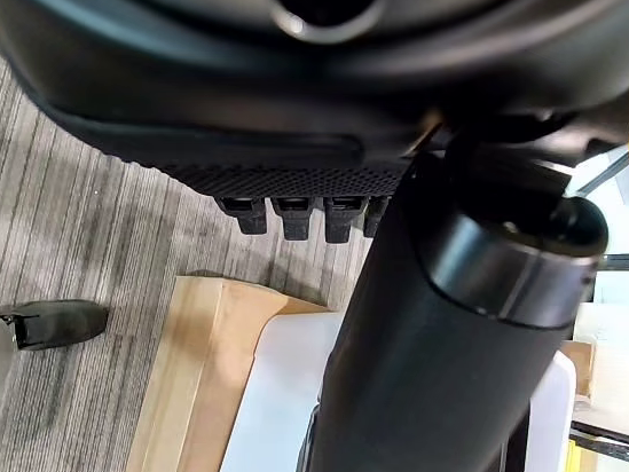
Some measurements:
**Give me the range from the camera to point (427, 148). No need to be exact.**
Looking through the camera, point (427, 148) is about 6 centimetres away.

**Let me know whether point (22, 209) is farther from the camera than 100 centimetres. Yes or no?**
No.

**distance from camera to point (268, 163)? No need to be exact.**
Measured from the camera, point (268, 163) is 7 centimetres away.

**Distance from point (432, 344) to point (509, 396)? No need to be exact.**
The distance of point (509, 396) from point (432, 344) is about 2 centimetres.

